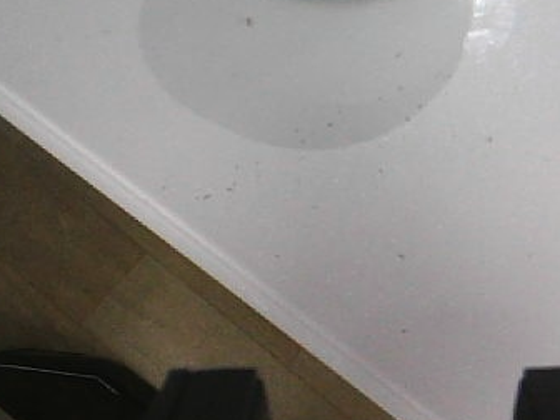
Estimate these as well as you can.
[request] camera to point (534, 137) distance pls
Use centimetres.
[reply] 33
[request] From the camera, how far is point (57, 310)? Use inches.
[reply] 45
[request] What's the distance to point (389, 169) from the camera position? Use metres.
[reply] 0.33
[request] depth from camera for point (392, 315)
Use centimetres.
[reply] 31
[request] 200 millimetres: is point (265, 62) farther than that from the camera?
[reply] Yes
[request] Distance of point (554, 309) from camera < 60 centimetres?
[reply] Yes
